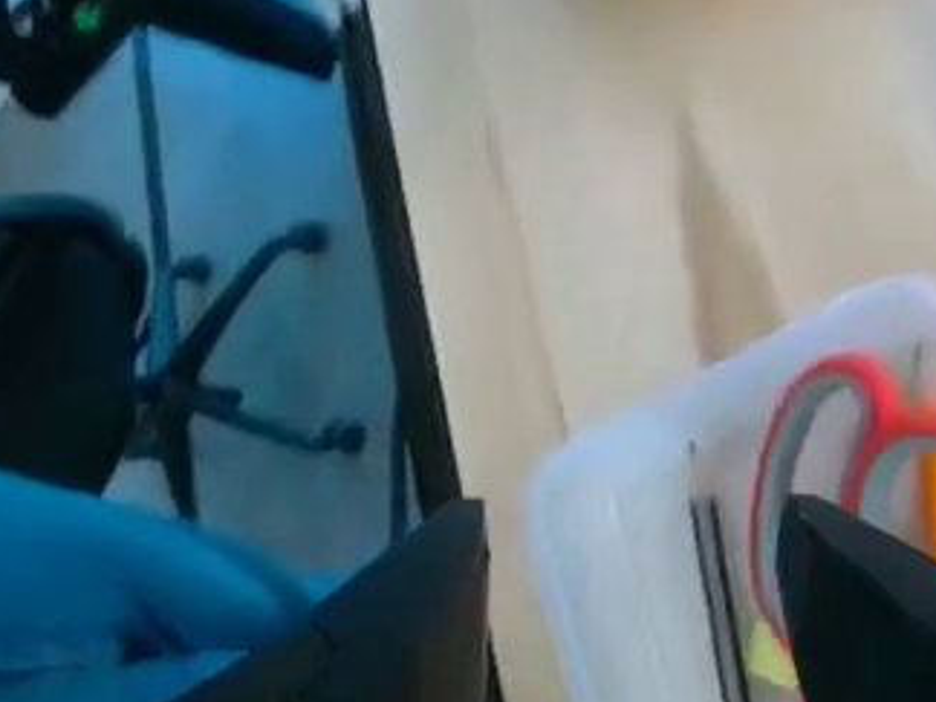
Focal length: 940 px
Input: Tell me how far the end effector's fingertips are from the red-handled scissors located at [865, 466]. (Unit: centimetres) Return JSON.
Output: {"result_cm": 15.1}
